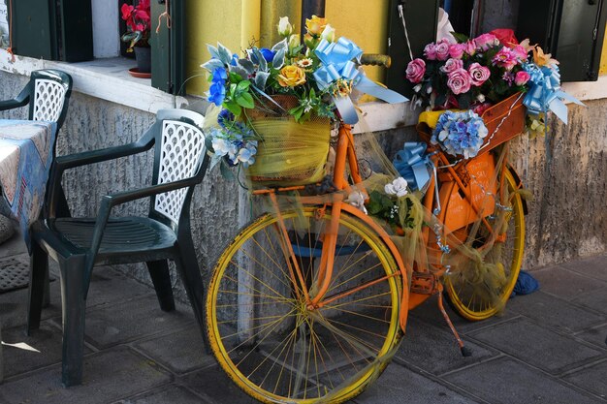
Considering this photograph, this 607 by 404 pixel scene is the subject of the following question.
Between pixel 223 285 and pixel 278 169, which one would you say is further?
pixel 223 285

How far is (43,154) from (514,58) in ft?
7.38

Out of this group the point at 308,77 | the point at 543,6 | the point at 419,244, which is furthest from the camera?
the point at 543,6

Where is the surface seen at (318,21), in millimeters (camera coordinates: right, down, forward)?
(58, -697, 3398)

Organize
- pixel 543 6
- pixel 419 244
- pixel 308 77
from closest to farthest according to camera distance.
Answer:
pixel 308 77
pixel 419 244
pixel 543 6

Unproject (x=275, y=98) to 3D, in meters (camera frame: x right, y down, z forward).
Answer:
(-0.10, -0.39, 3.34)

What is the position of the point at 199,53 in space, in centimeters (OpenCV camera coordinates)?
(-51, -72, 429)

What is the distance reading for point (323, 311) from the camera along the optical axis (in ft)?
14.8

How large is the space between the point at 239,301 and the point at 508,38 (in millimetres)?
1940

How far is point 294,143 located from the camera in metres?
3.39

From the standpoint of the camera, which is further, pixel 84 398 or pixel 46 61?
pixel 46 61

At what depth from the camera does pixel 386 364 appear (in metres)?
3.70

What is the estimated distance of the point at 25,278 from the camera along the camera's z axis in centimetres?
495

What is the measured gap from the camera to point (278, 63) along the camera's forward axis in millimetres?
3324

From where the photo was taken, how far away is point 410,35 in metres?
4.34

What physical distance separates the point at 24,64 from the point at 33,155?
5.93 feet

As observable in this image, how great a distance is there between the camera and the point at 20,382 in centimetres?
380

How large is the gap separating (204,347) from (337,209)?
3.52 ft

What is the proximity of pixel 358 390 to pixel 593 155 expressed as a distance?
2.69 meters

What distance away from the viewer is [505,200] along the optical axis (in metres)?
4.57

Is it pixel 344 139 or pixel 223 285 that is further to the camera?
pixel 223 285

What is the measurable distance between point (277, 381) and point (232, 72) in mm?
1402

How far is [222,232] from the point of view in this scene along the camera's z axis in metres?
4.35
